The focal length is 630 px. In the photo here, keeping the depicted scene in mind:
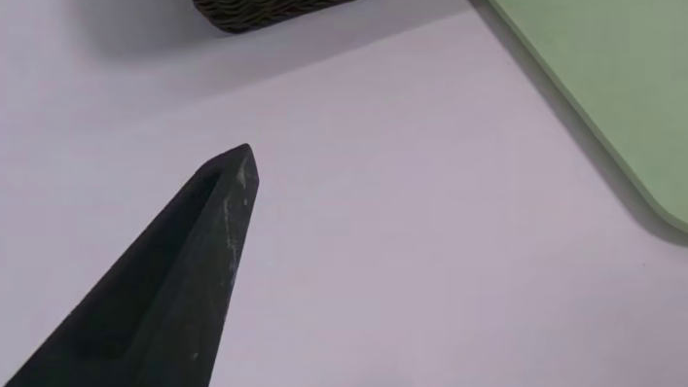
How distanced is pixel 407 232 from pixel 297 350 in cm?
7.8

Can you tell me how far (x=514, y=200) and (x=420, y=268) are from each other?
6.1 cm

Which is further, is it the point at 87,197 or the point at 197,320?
the point at 87,197

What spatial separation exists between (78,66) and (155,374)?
40.8cm

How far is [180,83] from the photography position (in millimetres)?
417

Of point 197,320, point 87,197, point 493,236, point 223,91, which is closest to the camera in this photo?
point 197,320

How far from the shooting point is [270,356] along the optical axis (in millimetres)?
294

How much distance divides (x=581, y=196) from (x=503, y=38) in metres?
0.130

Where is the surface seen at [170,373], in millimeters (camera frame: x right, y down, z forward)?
(-22, 23, 85)

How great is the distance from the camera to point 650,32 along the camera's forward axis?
1.200ft

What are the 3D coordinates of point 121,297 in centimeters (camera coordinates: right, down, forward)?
(-2.9, 1.4, 8.8)

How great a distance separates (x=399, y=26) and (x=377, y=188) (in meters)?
0.132

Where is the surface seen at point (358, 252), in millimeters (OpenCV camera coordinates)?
(9, 29, 317)

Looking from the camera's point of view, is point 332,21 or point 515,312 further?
point 332,21

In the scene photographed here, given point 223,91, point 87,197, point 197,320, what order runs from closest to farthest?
point 197,320 → point 87,197 → point 223,91

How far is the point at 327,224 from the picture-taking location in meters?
0.331

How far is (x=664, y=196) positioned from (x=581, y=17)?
0.144 metres

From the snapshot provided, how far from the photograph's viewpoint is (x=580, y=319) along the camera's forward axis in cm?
27.2

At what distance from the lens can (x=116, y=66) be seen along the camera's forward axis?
438 millimetres

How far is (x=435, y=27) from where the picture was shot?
1.335 feet

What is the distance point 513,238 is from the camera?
0.304 metres

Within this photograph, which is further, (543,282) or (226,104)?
(226,104)

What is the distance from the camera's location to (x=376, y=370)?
279 millimetres
